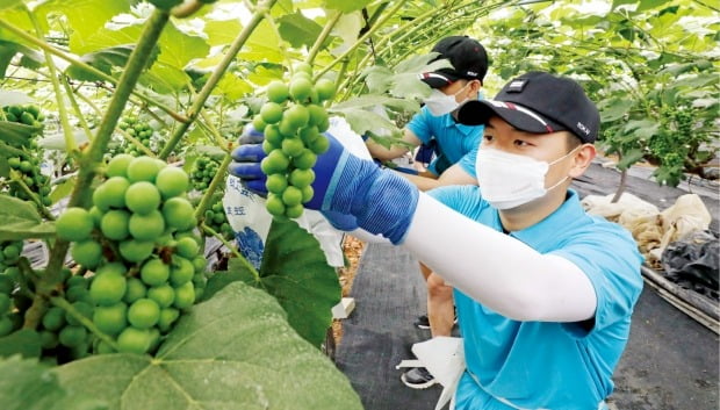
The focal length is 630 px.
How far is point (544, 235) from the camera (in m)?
1.252
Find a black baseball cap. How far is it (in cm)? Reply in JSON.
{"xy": [538, 107], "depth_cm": 126.7}
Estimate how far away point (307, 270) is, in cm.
72.0
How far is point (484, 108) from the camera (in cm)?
130.5
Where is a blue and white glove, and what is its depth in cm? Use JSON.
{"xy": [340, 188], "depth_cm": 86.8}
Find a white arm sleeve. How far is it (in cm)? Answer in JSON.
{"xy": [498, 267], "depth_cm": 90.4}
